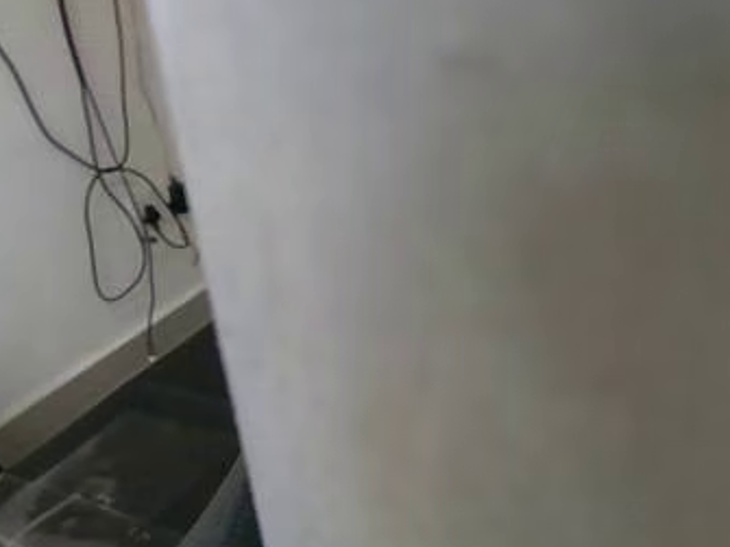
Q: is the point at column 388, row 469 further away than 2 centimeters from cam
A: yes
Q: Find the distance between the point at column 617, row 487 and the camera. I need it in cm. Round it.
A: The depth is 5 centimeters.
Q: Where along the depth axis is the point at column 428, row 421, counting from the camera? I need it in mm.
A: The point at column 428, row 421 sits about 51 millimeters away.
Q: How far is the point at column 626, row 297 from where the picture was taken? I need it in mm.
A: 45 millimeters or so.
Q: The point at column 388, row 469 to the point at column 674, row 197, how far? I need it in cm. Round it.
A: Around 2 centimeters, point to point.
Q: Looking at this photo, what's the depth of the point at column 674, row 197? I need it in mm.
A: Around 43 millimeters.
